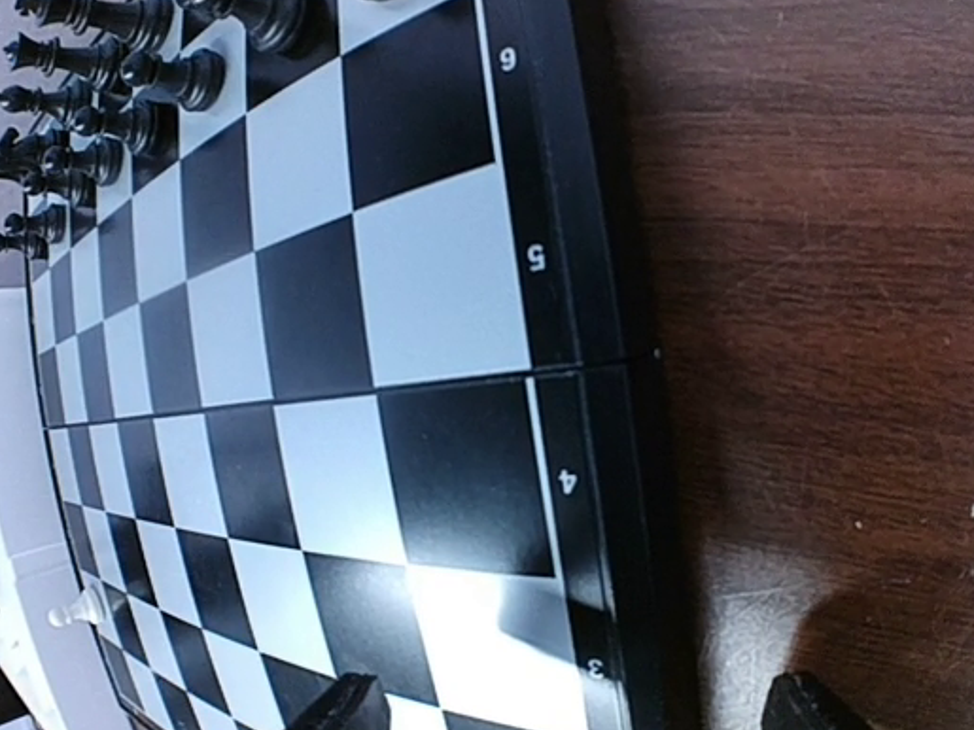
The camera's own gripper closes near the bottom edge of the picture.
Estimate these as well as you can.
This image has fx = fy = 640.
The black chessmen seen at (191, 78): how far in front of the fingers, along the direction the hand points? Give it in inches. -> 3 in
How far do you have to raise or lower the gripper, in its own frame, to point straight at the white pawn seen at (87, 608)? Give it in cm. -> down 9 cm
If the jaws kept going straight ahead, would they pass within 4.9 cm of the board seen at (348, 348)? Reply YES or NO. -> NO
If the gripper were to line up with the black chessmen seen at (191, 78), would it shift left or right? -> left
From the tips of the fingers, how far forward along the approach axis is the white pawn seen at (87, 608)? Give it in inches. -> 3 in
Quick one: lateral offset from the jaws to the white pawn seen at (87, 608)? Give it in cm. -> left 20 cm
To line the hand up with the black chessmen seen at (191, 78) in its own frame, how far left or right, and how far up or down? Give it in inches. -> left 3 in, up 4 in
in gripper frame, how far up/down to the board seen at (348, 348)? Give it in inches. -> up 2 in
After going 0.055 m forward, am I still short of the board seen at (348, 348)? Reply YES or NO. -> NO
